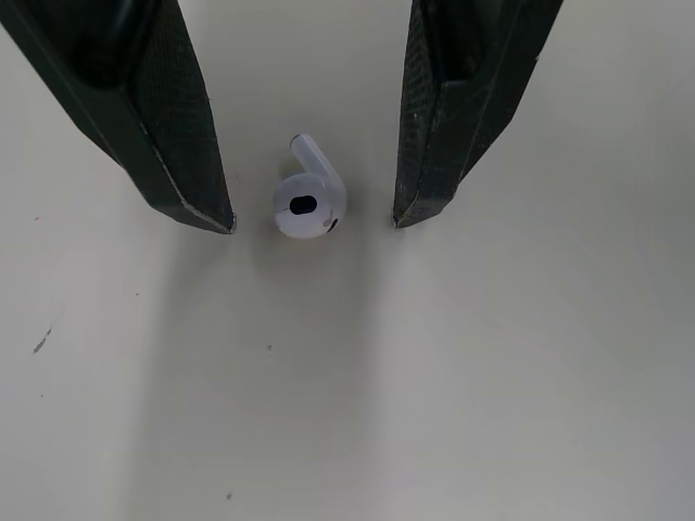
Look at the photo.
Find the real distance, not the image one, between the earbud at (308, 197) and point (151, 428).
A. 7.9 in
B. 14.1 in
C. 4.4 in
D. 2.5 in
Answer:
D
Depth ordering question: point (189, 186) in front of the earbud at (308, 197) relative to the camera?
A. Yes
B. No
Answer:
A
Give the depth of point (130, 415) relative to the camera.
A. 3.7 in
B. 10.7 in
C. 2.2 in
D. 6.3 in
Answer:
A
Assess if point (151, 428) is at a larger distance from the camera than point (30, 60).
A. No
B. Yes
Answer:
B
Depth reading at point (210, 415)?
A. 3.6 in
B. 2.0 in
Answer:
A
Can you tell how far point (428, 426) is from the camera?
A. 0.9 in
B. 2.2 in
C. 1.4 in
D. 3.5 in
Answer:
D
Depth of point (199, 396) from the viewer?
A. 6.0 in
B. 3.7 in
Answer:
B
